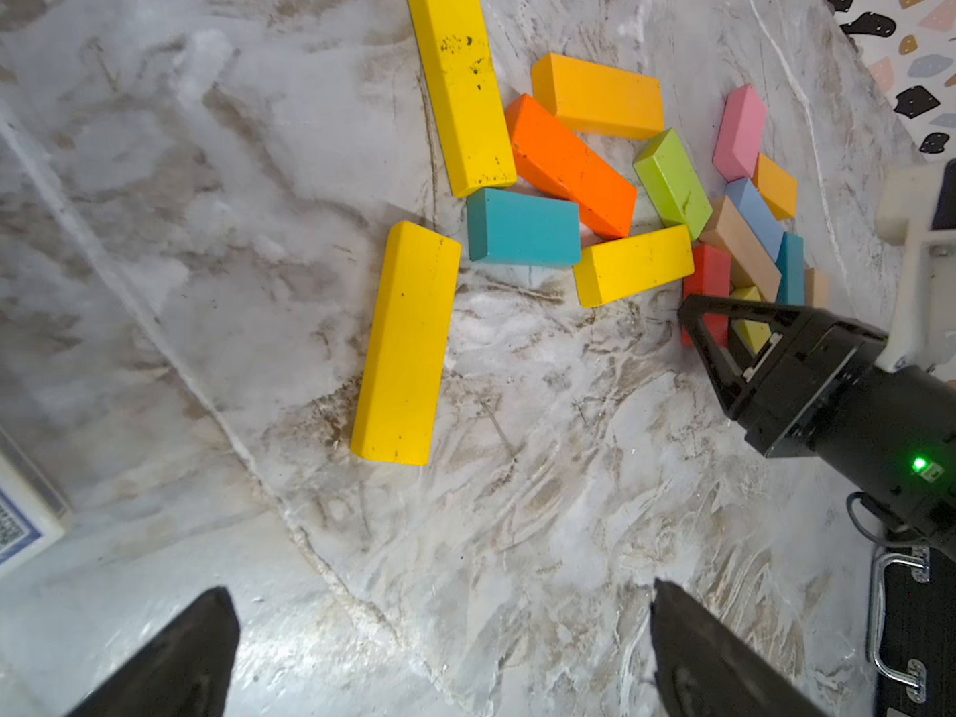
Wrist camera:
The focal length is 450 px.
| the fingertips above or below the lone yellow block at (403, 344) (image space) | Below. |
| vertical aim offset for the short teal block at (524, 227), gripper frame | 41 mm up. |
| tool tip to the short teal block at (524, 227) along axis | 156 mm. |
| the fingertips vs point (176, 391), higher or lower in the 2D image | Lower. |
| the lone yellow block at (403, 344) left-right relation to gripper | Left. |
